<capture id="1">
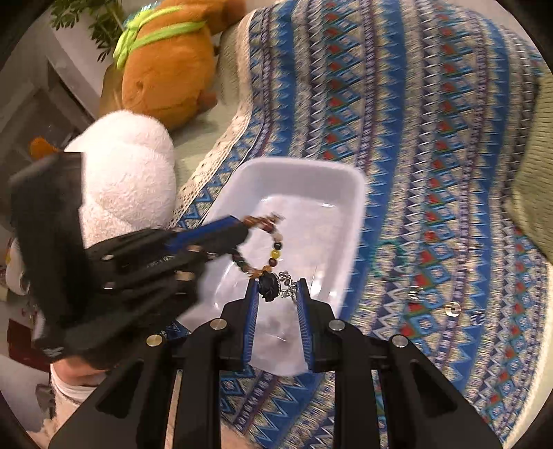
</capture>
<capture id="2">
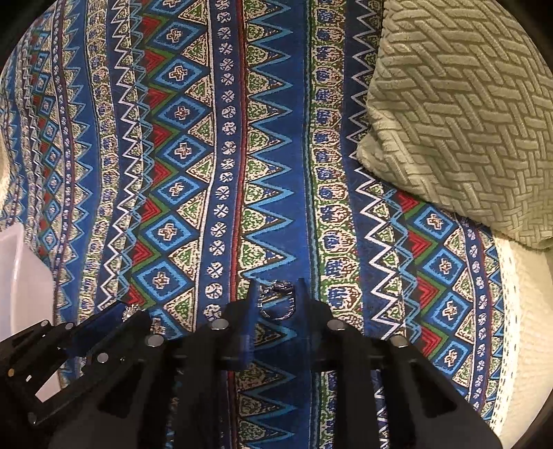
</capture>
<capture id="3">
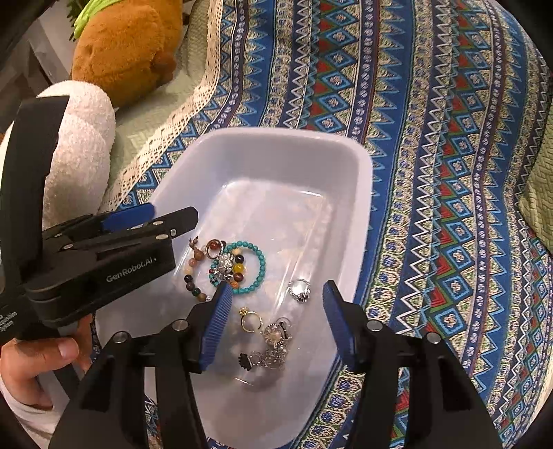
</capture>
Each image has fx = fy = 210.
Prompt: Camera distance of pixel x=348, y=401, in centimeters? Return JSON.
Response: {"value_cm": 13.6}

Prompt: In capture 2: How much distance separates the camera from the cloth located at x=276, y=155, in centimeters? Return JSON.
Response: {"value_cm": 16.5}

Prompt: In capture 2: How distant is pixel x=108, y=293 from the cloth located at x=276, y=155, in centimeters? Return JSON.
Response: {"value_cm": 18.0}

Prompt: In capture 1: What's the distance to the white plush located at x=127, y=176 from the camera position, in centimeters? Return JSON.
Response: {"value_cm": 21.5}

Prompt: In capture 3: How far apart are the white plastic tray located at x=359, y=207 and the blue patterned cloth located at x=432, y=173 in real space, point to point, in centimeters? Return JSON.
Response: {"value_cm": 18.3}

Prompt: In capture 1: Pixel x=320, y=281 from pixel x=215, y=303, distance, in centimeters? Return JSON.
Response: {"value_cm": 16.7}

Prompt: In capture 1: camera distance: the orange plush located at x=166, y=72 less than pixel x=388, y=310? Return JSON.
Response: {"value": false}

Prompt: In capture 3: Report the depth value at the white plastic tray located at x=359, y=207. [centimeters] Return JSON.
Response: {"value_cm": 15.5}

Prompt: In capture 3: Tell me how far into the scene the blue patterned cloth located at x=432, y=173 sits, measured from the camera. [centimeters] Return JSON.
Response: {"value_cm": 23.1}

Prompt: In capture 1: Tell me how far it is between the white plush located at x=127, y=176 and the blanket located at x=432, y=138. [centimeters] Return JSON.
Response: {"value_cm": 47.0}

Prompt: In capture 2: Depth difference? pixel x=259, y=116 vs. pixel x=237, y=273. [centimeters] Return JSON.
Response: {"value_cm": 2.4}

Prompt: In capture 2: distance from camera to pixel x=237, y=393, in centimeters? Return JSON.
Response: {"value_cm": 10.1}

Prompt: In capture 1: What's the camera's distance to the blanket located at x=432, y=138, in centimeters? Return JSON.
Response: {"value_cm": 26.9}

